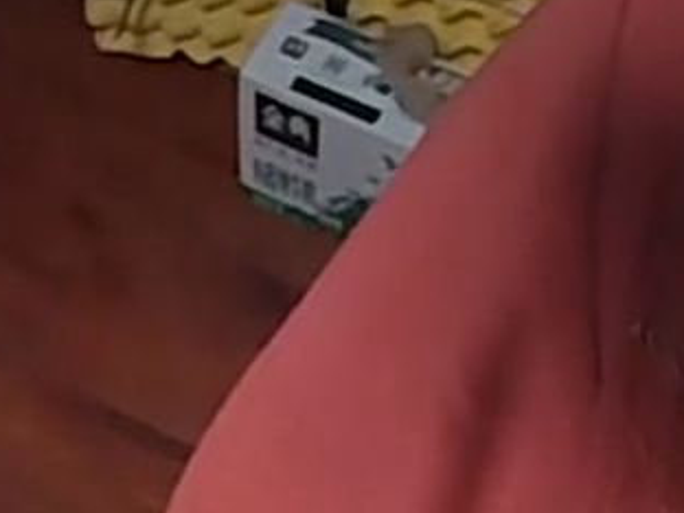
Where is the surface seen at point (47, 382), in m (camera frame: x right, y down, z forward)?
(-0.296, 0.127, 1.525)

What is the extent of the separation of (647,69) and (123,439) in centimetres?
125.0

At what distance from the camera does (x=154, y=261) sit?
5.361ft

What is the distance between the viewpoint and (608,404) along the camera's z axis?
246 millimetres

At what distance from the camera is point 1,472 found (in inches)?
57.55

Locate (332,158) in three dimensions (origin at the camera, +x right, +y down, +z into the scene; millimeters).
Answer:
(-10, -97, 1518)

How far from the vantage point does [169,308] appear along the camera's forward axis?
1.59 meters

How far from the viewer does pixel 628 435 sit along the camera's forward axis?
246mm

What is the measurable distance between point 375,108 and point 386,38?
10.3 centimetres

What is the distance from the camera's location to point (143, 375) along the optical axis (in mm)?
1553

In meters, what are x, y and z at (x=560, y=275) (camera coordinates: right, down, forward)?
(0.034, 0.003, 0.244)

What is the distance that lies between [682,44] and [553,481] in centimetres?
7.5

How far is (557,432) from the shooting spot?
0.26 meters

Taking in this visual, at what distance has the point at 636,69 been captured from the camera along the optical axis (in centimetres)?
23.9

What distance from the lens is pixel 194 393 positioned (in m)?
1.56

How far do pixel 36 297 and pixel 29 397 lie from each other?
0.12 metres

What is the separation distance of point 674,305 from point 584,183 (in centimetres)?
2.3
